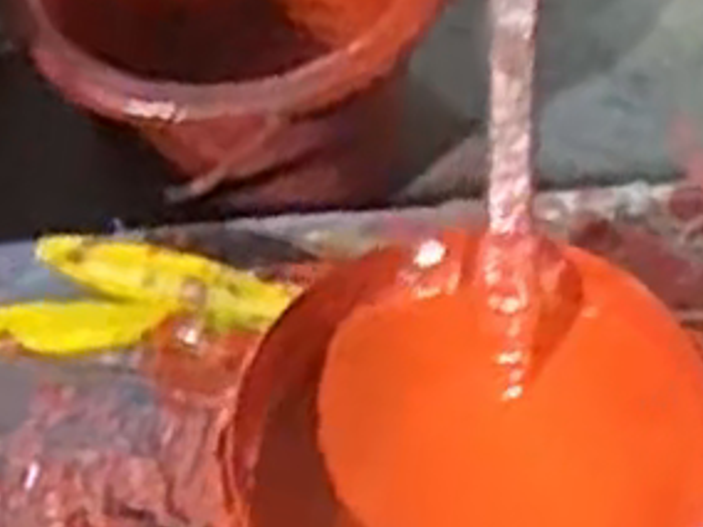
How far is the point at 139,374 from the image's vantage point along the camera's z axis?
652 mm

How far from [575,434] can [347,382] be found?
0.232 ft

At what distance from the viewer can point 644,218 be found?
675 millimetres

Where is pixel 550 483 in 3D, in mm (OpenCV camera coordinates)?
(57, 63, 488)

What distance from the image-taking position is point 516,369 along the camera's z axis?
0.509 m

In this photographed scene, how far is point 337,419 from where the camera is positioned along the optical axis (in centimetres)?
50.8

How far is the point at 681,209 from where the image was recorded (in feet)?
2.224

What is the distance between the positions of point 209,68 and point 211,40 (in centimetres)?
1.6

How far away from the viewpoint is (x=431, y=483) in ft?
1.618

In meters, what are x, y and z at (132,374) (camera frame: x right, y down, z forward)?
(-0.083, 0.042, 0.653)

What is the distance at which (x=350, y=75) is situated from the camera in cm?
78.4

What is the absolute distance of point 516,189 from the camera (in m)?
0.497

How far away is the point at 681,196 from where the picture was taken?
0.680 meters

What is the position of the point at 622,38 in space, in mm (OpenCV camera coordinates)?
(160, -133, 997)

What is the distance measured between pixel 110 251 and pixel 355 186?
22.0 cm
